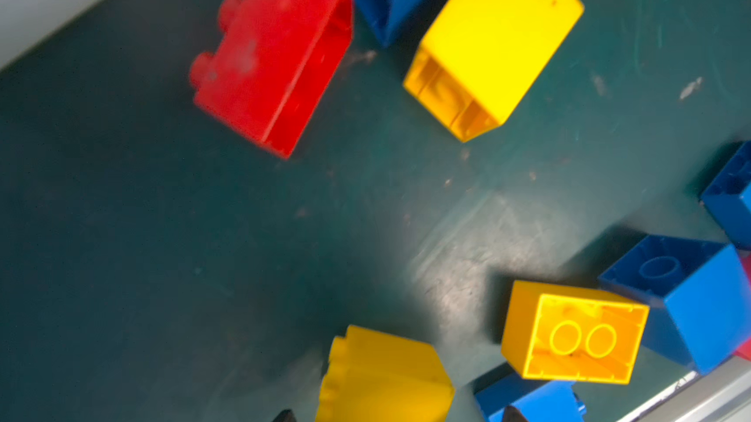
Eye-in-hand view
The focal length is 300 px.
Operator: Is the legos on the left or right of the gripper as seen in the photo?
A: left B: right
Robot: B
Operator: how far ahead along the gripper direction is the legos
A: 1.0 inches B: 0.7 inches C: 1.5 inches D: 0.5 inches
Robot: C
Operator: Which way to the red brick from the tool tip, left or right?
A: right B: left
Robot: B
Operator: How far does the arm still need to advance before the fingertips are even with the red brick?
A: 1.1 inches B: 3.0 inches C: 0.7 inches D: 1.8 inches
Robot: A
